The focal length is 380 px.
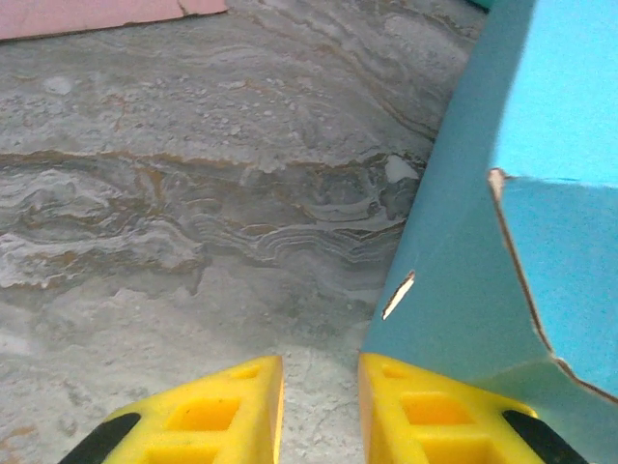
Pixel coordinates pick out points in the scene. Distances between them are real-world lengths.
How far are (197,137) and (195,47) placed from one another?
5.8 centimetres

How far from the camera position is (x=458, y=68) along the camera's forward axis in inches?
10.92

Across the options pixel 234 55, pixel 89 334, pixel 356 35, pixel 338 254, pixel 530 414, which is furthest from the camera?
pixel 356 35

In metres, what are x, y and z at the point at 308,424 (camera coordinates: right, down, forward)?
(-0.002, 0.082, 0.160)

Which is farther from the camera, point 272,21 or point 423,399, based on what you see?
point 272,21

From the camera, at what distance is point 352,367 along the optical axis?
17.5cm

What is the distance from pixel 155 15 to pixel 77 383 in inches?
7.25

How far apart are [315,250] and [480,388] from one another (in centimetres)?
12.0

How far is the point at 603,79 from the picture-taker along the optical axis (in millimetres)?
73

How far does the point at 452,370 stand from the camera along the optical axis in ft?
0.276

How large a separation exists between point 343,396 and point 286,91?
164mm

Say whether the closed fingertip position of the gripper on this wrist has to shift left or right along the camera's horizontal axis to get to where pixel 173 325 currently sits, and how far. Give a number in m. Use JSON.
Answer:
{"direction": "left", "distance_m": 0.059}

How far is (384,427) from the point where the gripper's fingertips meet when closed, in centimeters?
3.4

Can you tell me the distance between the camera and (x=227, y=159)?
0.624 ft

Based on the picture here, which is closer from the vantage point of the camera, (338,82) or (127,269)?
(127,269)

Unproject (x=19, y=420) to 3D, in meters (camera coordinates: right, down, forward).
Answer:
(-0.102, 0.065, 0.130)

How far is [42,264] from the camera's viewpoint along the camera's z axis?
0.148m

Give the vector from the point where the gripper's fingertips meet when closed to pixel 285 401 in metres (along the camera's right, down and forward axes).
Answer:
(-0.013, 0.037, 0.067)

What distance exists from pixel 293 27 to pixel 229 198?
0.418 ft

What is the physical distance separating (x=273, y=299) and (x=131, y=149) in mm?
96

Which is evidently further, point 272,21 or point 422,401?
point 272,21

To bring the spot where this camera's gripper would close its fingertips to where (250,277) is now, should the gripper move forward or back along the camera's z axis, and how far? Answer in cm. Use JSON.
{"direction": "forward", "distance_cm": 8.1}

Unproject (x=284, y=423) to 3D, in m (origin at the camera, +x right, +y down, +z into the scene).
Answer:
(-0.012, 0.080, 0.157)

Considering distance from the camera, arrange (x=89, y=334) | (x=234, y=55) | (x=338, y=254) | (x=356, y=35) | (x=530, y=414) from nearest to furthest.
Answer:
(x=530, y=414) → (x=89, y=334) → (x=338, y=254) → (x=234, y=55) → (x=356, y=35)

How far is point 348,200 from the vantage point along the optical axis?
206 mm

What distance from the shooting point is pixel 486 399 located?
0.066m

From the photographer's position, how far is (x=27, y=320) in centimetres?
14.0
